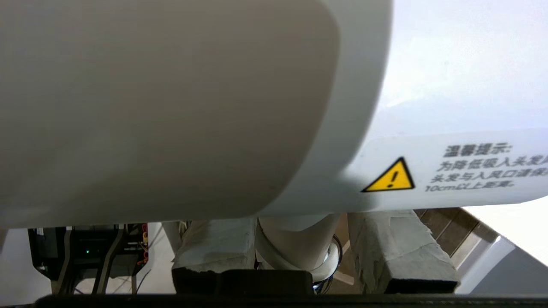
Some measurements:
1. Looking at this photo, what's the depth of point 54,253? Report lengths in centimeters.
77.5
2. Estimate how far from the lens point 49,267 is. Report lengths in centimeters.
77.0
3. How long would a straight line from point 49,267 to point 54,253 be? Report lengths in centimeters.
4.0
